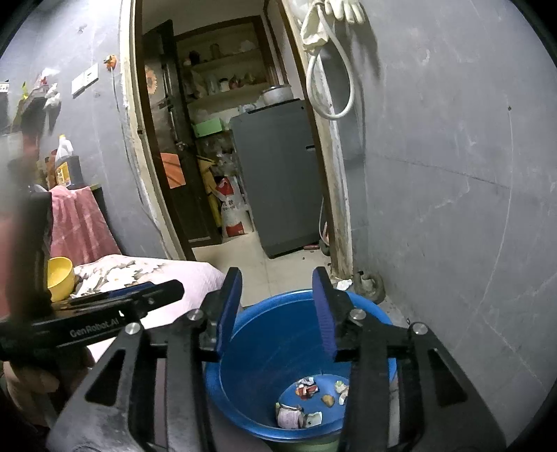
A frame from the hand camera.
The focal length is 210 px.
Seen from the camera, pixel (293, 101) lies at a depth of 1.02 m.
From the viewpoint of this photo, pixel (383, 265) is 0.77 m away.
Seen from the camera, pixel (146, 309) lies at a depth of 0.12 m.
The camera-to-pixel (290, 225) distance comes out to 1.22 m.
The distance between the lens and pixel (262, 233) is 1.22 m.
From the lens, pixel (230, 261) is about 1.38 m away.
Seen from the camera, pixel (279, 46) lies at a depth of 1.37 m.
